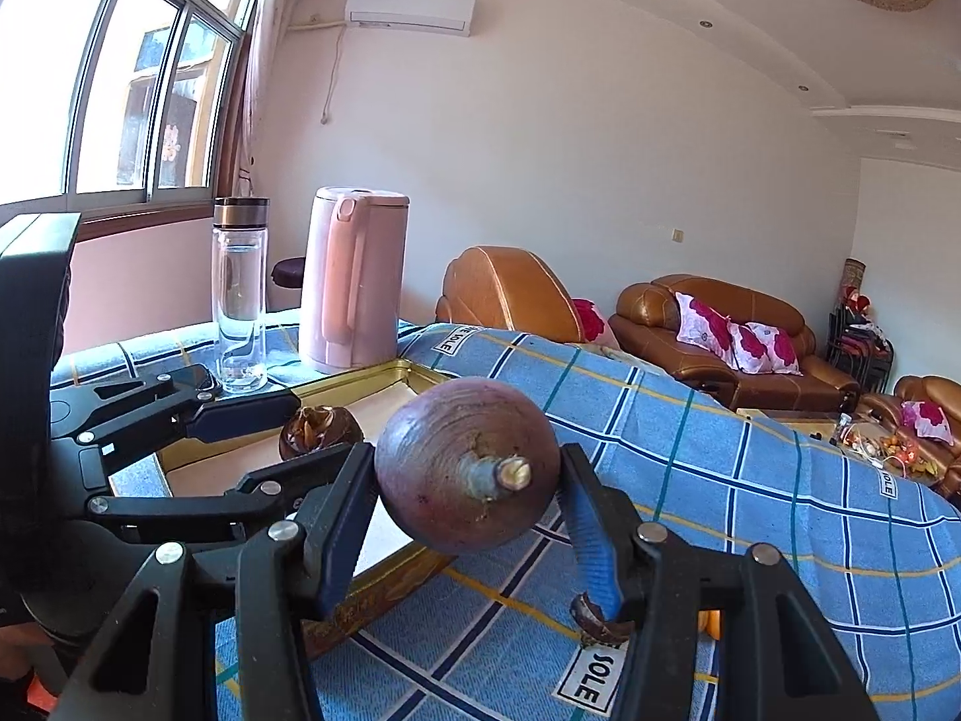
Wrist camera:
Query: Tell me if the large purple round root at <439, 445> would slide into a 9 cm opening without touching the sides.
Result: yes
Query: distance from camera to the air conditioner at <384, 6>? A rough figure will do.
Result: 177 cm
